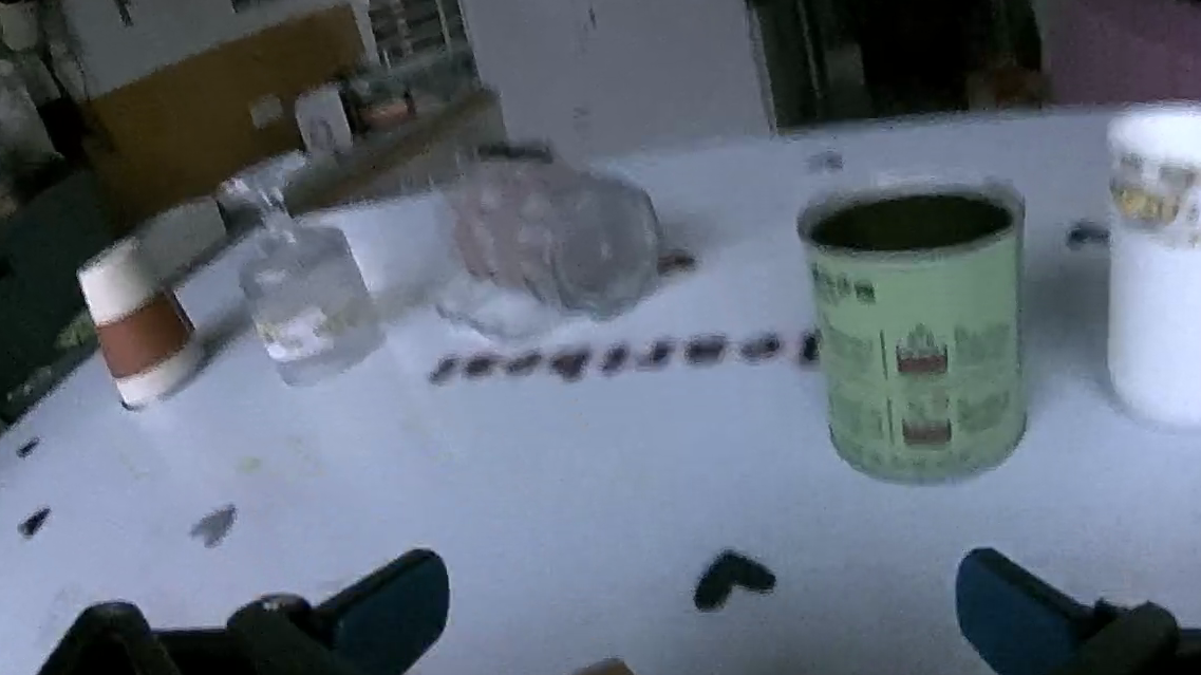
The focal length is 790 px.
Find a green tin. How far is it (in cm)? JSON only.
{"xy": [913, 338], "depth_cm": 21.9}
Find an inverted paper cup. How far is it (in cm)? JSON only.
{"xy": [137, 329], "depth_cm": 42.2}
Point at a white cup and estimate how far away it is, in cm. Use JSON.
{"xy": [1193, 270], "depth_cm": 19.5}
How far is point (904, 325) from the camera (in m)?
0.217
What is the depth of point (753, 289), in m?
0.389
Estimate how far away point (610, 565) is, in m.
0.244
